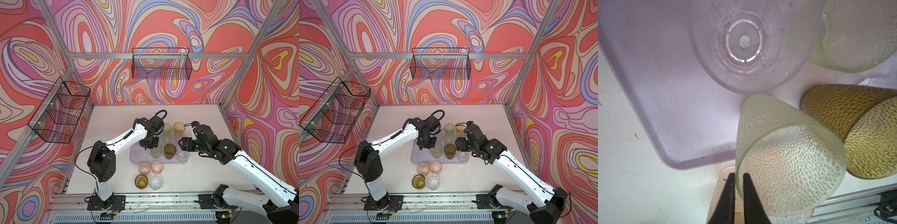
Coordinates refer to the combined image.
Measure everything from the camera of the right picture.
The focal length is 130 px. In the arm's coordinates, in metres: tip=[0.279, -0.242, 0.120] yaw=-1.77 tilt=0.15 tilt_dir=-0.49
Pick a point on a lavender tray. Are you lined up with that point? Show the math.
Lavender tray: pixel (656, 97)
Where the gripper would land: (734, 121)
Gap right in the image ≈ -0.111 m
Gap up in the image ≈ 0.038 m
Image right, in the arm's axes = (cos(yaw), sin(yaw)) = (cos(-1.77), sin(-1.77)) = (-0.198, -0.980)
Image up, in the arm's axes = (-sin(yaw), cos(yaw)) = (0.980, -0.198)
Move = gap right · image right + gap up · image up = -0.111 · (-0.198, -0.980) + 0.038 · (0.980, -0.198) = (0.059, 0.101) m
Target = tip + move = (0.279, -0.242) + (0.059, 0.101) = (0.338, -0.141) m
Distance to move = √(0.059² + 0.101²) = 0.117 m
Lined up (within 0.02 m)? 0.117 ≥ 0.02, so no
